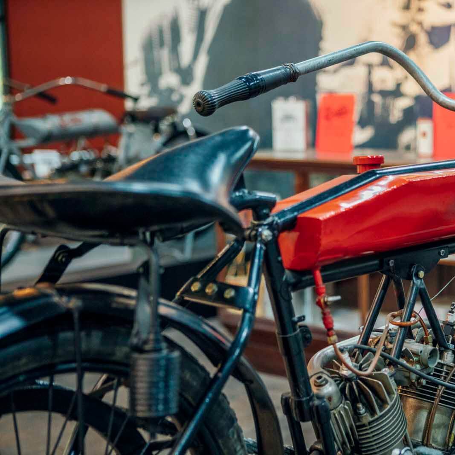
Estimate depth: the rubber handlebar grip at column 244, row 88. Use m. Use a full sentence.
In camera coordinates, the rubber handlebar grip at column 244, row 88 has a depth of 1.588 m.
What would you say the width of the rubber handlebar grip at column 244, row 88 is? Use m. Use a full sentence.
The true width of the rubber handlebar grip at column 244, row 88 is 0.031 m.
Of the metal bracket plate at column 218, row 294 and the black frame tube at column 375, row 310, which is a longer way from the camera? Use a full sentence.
Seen from the camera, of the metal bracket plate at column 218, row 294 and the black frame tube at column 375, row 310 the further one is the black frame tube.
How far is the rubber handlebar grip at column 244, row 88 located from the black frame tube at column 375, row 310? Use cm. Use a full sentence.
A straight line from the rubber handlebar grip at column 244, row 88 to the black frame tube at column 375, row 310 would be 37.0 cm long.
